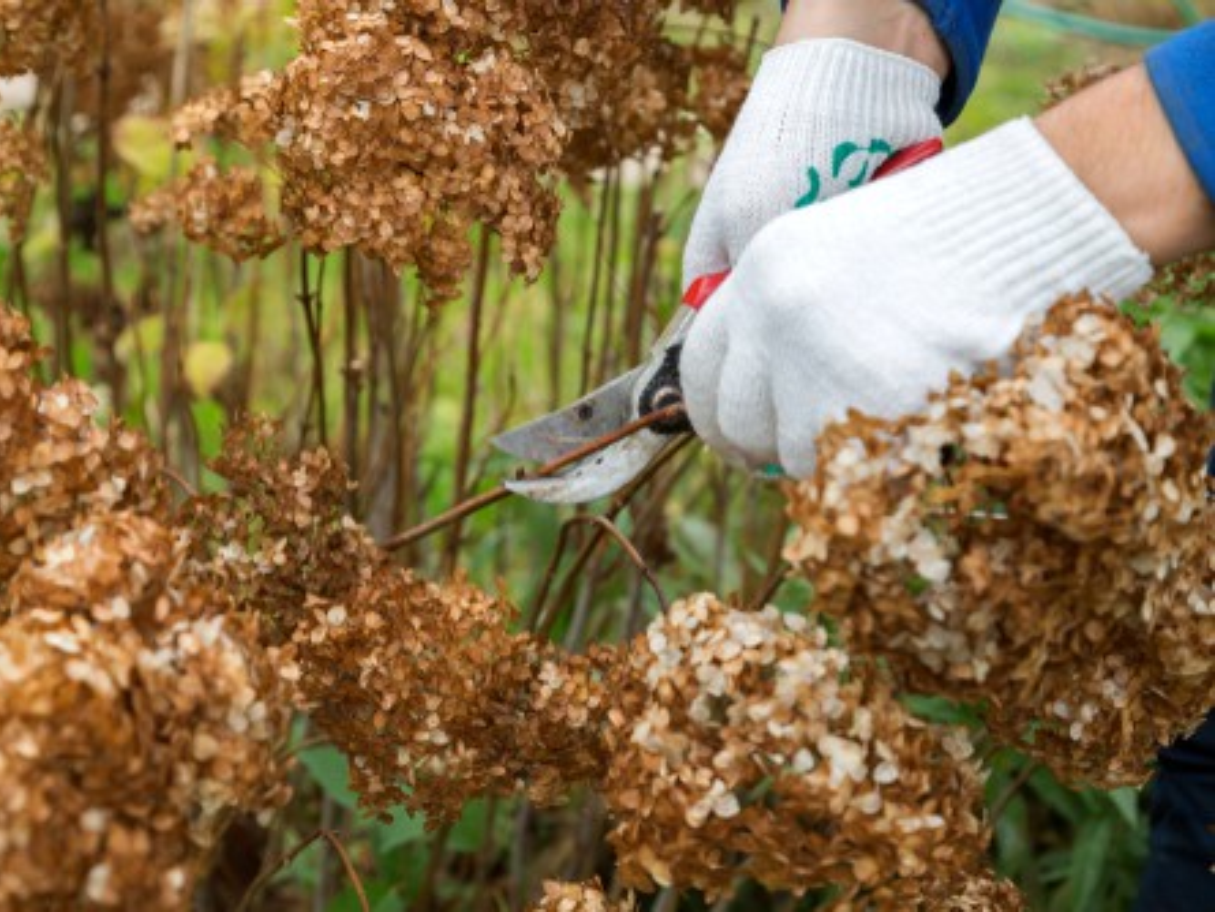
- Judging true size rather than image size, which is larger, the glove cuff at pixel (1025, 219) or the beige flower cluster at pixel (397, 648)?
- The beige flower cluster
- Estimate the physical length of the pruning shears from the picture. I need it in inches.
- 8 in
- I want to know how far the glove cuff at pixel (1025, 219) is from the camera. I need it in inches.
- 33 in
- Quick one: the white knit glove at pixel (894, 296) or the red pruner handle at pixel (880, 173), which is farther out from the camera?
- The red pruner handle
